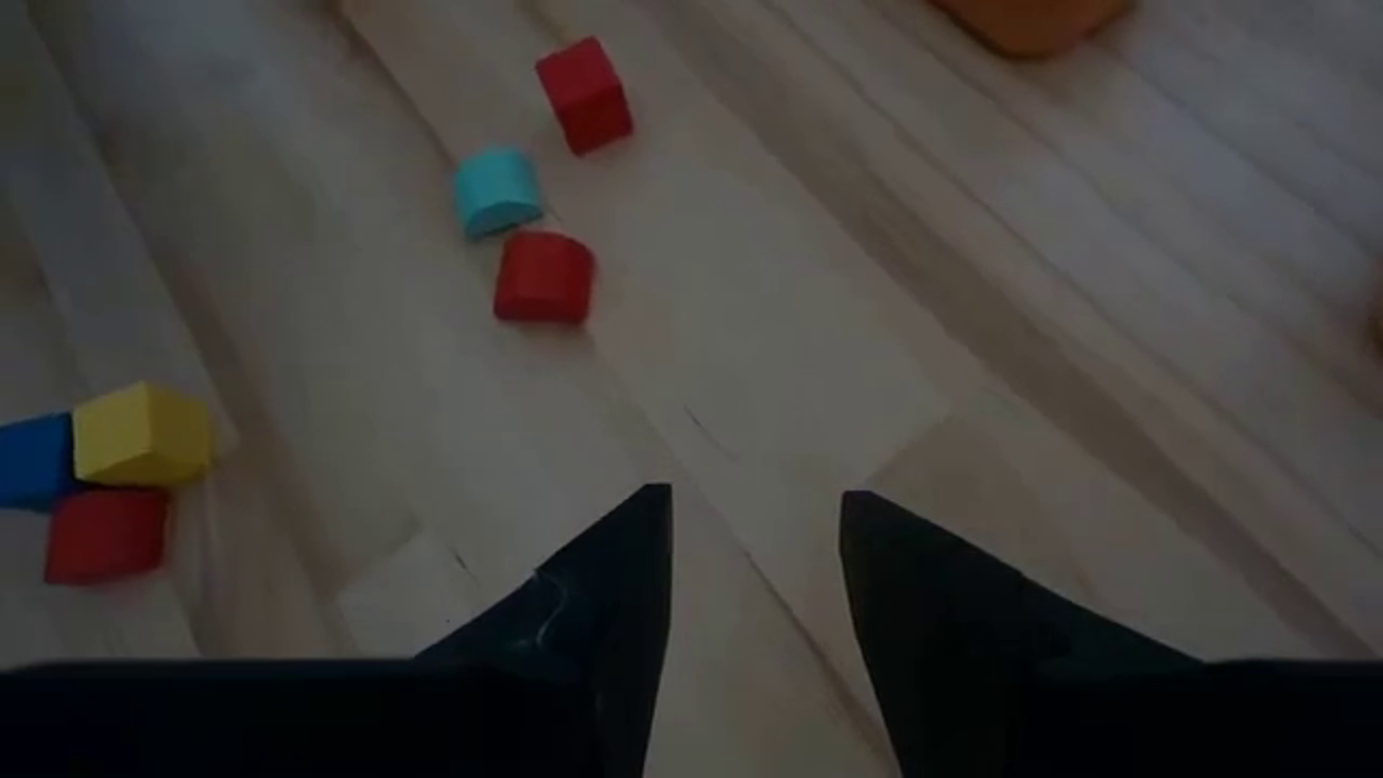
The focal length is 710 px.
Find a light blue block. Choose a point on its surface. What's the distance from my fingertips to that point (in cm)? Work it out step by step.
Where the fingertips would meet: pixel (765, 512), depth ≈ 10.9 cm
Light blue block: pixel (498, 193), depth ≈ 29.3 cm
Ahead = object depth - fingertip depth = 29.3 - 10.9 = 18.4 cm
Right of the fingertips ≈ -9.3 cm
Down from the fingertips ≈ -10.1 cm
Total distance = √(ahead² + right² + down²) = √(18.4² + (-9.3)² + (-10.1)²) = 23.0 cm
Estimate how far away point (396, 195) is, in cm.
32.0
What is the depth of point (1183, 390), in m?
0.255
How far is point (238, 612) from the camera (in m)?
0.264
